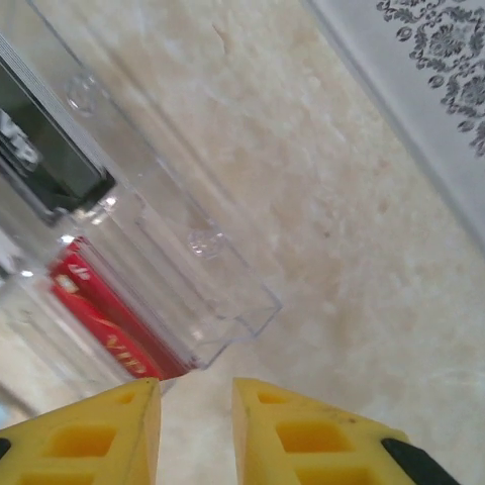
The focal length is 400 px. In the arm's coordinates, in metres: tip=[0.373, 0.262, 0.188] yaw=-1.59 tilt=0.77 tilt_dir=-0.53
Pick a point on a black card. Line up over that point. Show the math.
Black card: pixel (23, 131)
Where the gripper would land: (73, 354)
Error right in the image: about -0.041 m
Error up in the image: about 0.105 m
Image right, in the arm's axes = (cos(yaw), sin(yaw)) = (cos(-1.59), sin(-1.59)) = (-0.019, -1.000)
Image up, in the arm's axes = (-sin(yaw), cos(yaw)) = (1.000, -0.019)
Move = error right * image right + error up * image up = -0.041 * (-0.019, -1.000) + 0.105 * (1.000, -0.019) = (0.106, 0.039) m
New position = tip + move = (0.373, 0.262) + (0.106, 0.039) = (0.479, 0.301) m
Length of the move = sqrt(0.106^2 + 0.039^2) = 0.113 m
Lined up to begin with (within 0.02 m)? 0.113 >= 0.02, so no
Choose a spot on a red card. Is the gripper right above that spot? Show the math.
Red card: pixel (109, 323)
Where the gripper would land: (73, 354)
Error right in the image: about 0.010 m
Error up in the image: about 0.018 m
Image right, in the arm's axes = (cos(yaw), sin(yaw)) = (cos(-1.59), sin(-1.59)) = (-0.019, -1.000)
Image up, in the arm's axes = (-sin(yaw), cos(yaw)) = (1.000, -0.019)
Move = error right * image right + error up * image up = 0.010 * (-0.019, -1.000) + 0.018 * (1.000, -0.019) = (0.018, -0.010) m
New position = tip + move = (0.373, 0.262) + (0.018, -0.010) = (0.391, 0.252) m
Length of the move = sqrt(0.018^2 + (-0.010)^2) = 0.021 m
Lined up (within 0.02 m)? 0.021 >= 0.02, so no
